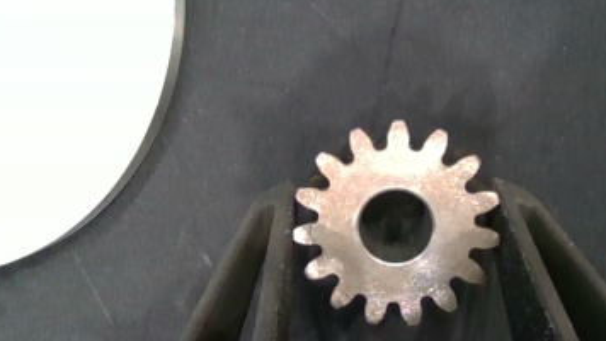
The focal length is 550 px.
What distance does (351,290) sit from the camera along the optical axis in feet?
0.381

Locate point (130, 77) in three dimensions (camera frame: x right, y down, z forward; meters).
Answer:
(-0.040, -0.021, 0.133)

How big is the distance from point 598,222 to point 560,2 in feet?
0.168

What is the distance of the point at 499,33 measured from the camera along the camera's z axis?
0.126 meters

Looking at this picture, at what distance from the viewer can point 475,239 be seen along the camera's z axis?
111 millimetres

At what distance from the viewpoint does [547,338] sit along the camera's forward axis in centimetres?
8.1

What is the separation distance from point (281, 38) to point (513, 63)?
2.12 inches

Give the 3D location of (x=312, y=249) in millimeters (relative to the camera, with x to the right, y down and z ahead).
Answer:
(2, 19, 132)

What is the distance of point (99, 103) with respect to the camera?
13.5 cm

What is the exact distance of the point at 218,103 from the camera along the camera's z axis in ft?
0.452

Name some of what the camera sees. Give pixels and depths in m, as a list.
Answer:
- gear [399,224]: 0.125 m

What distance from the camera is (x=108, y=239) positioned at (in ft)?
0.477

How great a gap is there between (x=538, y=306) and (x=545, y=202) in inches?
1.93

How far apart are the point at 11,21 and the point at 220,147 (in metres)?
0.055

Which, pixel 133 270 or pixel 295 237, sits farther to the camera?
pixel 133 270

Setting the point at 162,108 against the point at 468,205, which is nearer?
the point at 468,205

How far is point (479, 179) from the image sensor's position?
129 millimetres
